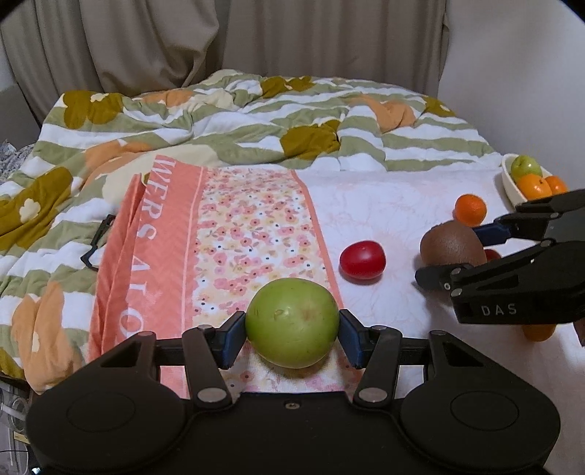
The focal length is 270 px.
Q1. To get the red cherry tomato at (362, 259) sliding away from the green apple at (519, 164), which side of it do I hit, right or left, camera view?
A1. right

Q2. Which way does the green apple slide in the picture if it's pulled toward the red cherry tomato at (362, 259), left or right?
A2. left

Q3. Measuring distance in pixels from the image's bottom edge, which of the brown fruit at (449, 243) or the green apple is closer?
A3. the brown fruit

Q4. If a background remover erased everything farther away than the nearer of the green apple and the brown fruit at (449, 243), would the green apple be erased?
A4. yes

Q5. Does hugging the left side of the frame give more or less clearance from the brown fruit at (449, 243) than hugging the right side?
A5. more

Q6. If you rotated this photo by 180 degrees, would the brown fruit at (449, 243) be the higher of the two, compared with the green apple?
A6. yes

